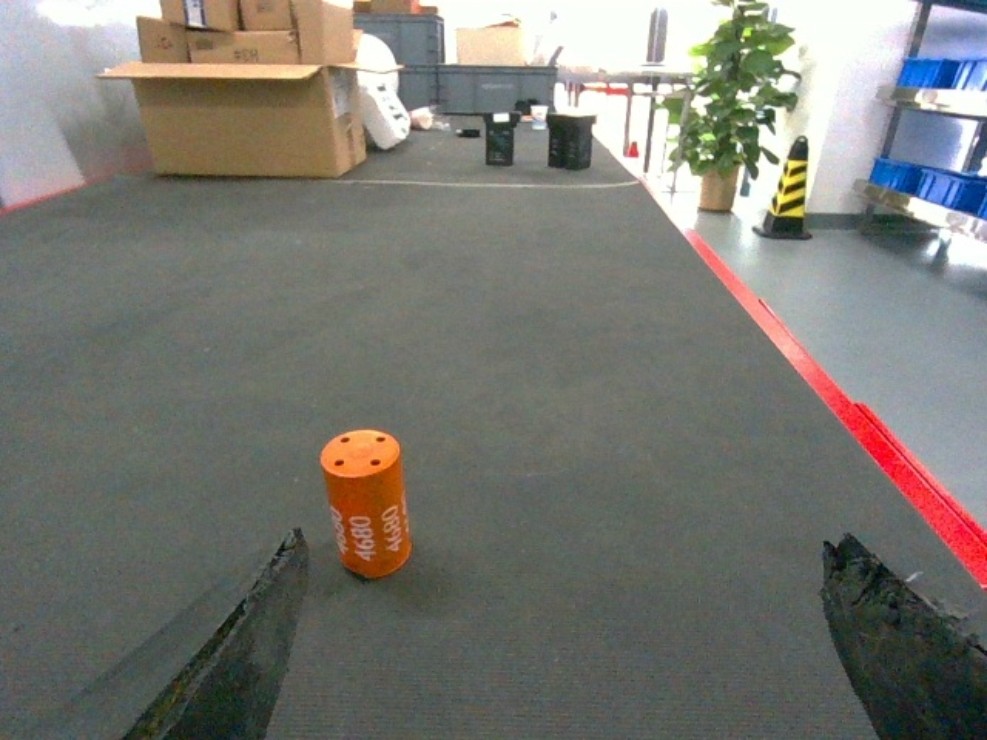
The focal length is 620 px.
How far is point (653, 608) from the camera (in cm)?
35.1
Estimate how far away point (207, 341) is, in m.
0.670
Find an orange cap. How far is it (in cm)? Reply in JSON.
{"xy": [369, 501], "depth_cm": 34.1}
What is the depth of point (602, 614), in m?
0.346
